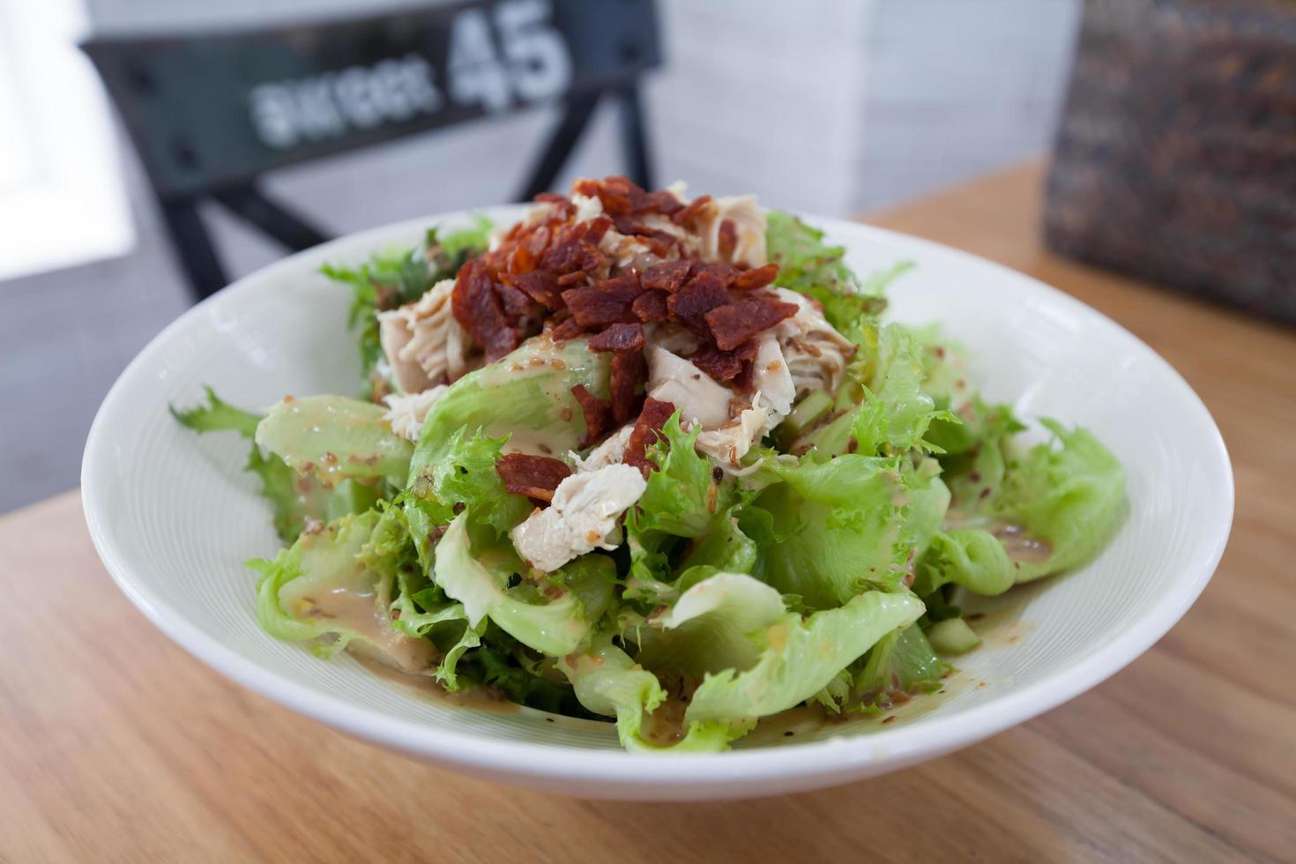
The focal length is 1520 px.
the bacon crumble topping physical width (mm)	80
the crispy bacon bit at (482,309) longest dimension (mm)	23
